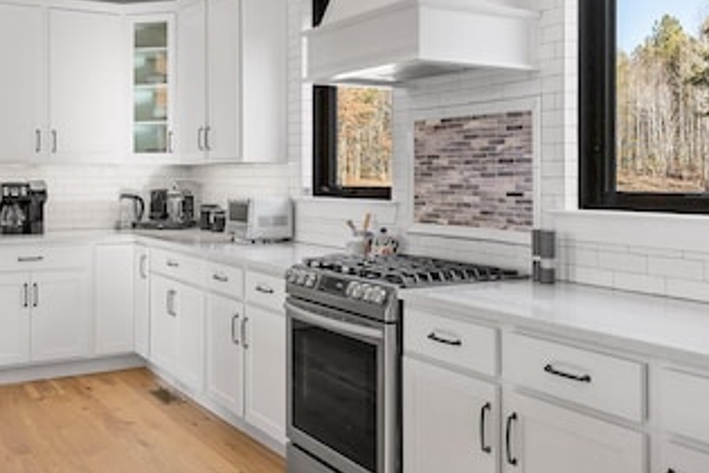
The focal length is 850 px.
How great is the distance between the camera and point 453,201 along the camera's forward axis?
3685 mm

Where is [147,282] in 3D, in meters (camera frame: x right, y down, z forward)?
(-1.31, 0.29, 5.30)

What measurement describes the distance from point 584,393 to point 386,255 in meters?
1.69

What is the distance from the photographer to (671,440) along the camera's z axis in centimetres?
206

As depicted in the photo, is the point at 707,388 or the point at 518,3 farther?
the point at 518,3

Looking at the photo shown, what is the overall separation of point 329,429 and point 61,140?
10.6ft

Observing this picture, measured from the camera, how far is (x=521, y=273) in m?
3.29

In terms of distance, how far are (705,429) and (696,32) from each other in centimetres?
144

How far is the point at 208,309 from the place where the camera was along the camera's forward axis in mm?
4458

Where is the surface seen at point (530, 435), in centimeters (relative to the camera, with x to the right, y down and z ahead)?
(49, 56, 246)

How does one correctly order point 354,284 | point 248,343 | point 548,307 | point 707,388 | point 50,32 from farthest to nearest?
1. point 50,32
2. point 248,343
3. point 354,284
4. point 548,307
5. point 707,388

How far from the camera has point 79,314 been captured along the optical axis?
5.32 meters

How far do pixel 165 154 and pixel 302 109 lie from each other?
139 cm

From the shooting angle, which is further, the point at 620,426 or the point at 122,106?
the point at 122,106

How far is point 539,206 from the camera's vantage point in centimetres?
326

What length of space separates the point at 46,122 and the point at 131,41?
0.82m

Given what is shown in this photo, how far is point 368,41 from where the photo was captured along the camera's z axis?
10.6 feet

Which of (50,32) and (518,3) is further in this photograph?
(50,32)

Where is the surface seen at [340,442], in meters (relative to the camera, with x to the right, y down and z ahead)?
(-0.06, 0.77, 3.25)

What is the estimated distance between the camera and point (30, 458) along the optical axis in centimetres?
390

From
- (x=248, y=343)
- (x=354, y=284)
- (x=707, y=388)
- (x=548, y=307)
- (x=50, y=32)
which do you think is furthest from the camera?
(x=50, y=32)

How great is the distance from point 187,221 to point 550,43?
3.51m

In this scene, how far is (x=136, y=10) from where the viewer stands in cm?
573
